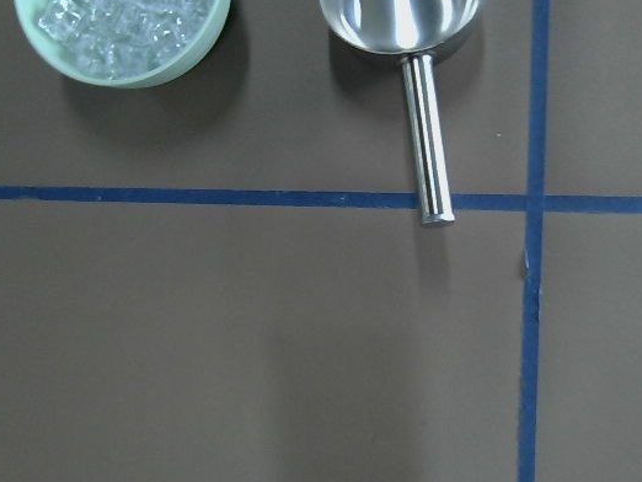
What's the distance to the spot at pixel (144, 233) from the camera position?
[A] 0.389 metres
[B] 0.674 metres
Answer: A
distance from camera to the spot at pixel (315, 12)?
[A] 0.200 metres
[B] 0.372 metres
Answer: B
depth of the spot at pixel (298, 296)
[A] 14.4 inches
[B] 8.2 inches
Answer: A
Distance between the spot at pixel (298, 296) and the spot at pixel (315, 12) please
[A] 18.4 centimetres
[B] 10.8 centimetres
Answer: A
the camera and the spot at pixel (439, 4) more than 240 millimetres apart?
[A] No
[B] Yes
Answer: B
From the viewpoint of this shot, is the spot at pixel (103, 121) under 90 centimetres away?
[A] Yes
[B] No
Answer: A
